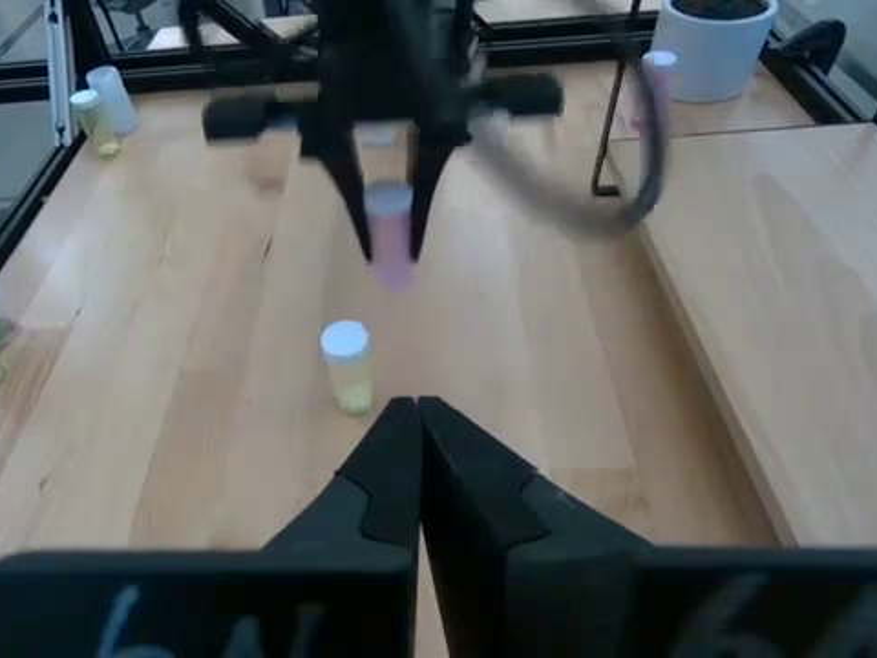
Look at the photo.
Prompt: how far forward must the claw go to be level with the pink bottle at (x=388, y=194)
In inches, please. Round it.
Response: 9

